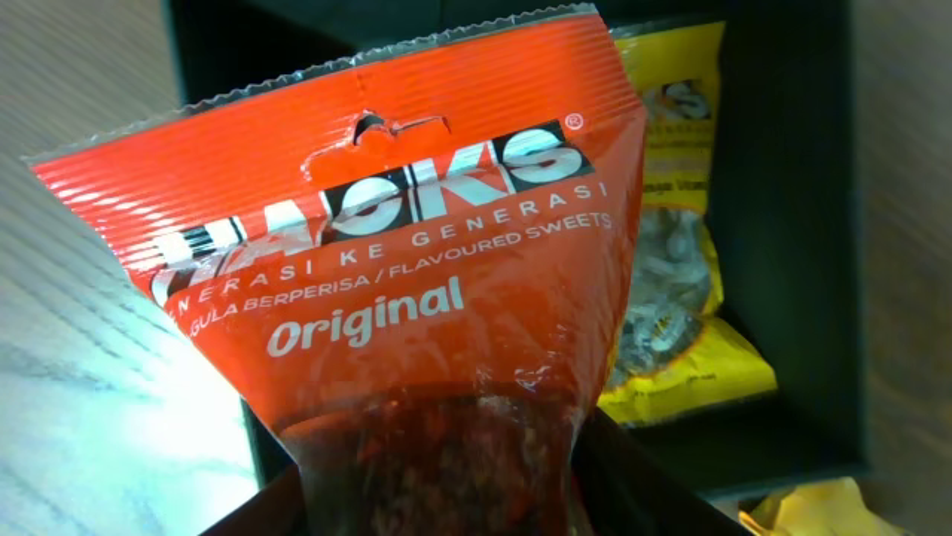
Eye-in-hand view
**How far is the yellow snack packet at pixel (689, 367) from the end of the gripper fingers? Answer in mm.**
132

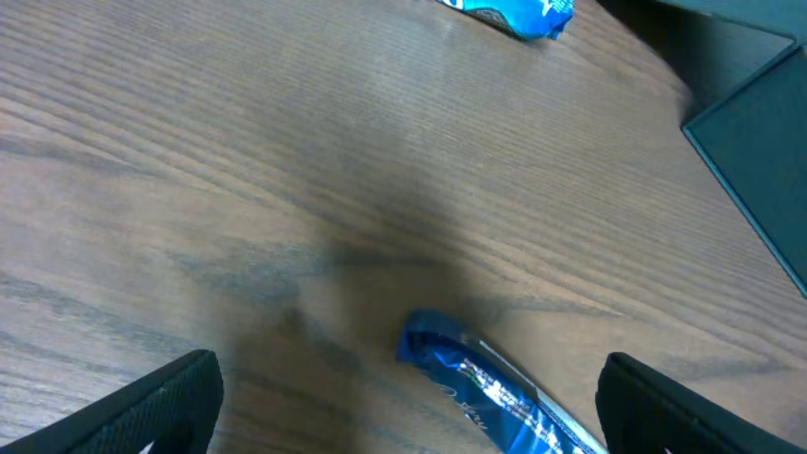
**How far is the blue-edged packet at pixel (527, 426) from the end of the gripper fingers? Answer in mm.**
114

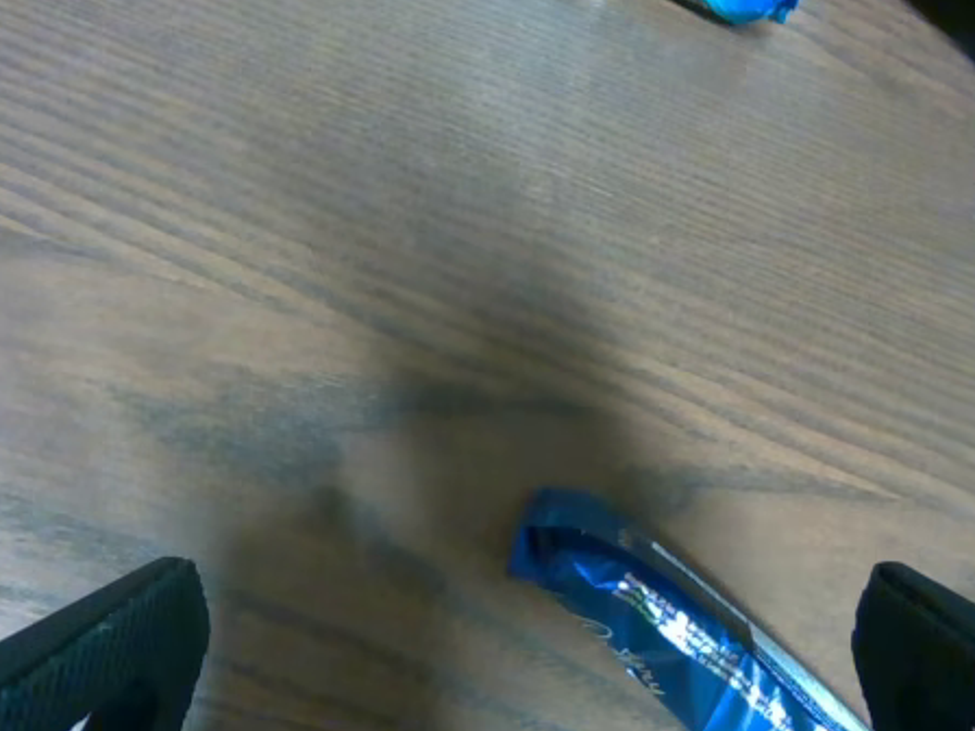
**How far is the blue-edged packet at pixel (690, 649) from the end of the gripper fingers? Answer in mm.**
106

